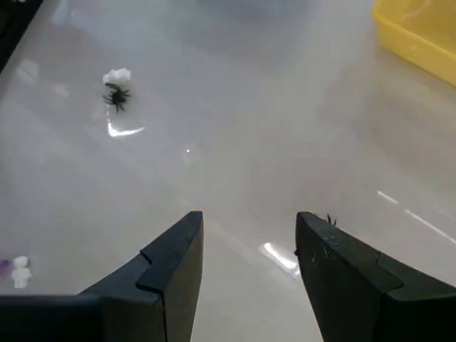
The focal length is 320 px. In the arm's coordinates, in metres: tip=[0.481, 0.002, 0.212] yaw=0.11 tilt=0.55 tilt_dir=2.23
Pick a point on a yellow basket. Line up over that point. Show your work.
Yellow basket: pixel (432, 31)
Going straight down, the gripper lands at: (303, 216)
Error right in the image: about 0.119 m
Error up in the image: about 0.168 m
Image right, in the arm's axes = (cos(yaw), sin(yaw)) = (cos(0.11), sin(0.11)) = (0.994, 0.110)
Image up, in the arm's axes = (-sin(yaw), cos(yaw)) = (-0.110, 0.994)
Move = error right * image right + error up * image up = 0.119 * (0.994, 0.110) + 0.168 * (-0.110, 0.994) = (0.100, 0.180) m
Target = tip + move = (0.481, 0.002) + (0.100, 0.180) = (0.581, 0.182) m
Length of the move = sqrt(0.100^2 + 0.180^2) = 0.206 m
Already lined up (within 0.02 m)? 0.206 >= 0.02, so no
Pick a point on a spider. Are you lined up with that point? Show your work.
Spider: pixel (117, 98)
Going straight down, the gripper lands at: (303, 216)
Error right in the image: about -0.203 m
Error up in the image: about 0.132 m
Image right, in the arm's axes = (cos(yaw), sin(yaw)) = (cos(0.11), sin(0.11)) = (0.994, 0.110)
Image up, in the arm's axes = (-sin(yaw), cos(yaw)) = (-0.110, 0.994)
Move = error right * image right + error up * image up = -0.203 * (0.994, 0.110) + 0.132 * (-0.110, 0.994) = (-0.216, 0.109) m
Target = tip + move = (0.481, 0.002) + (-0.216, 0.109) = (0.265, 0.111) m
Length of the move = sqrt((-0.216)^2 + 0.109^2) = 0.242 m
Lined up (within 0.02 m)? 0.242 >= 0.02, so no
